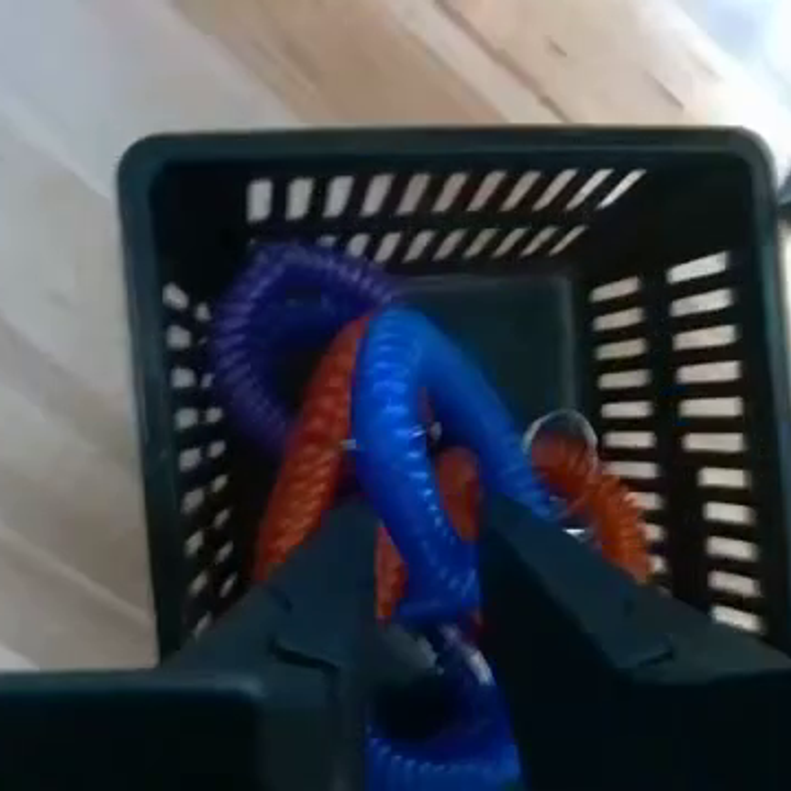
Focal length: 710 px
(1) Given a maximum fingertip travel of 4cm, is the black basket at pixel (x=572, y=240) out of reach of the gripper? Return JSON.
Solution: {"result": true}
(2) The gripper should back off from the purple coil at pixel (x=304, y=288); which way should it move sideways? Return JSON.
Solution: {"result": "right"}
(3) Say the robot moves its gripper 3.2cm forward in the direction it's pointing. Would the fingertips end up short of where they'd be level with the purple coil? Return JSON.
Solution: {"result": true}
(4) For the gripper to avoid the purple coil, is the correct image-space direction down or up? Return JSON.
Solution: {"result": "down"}
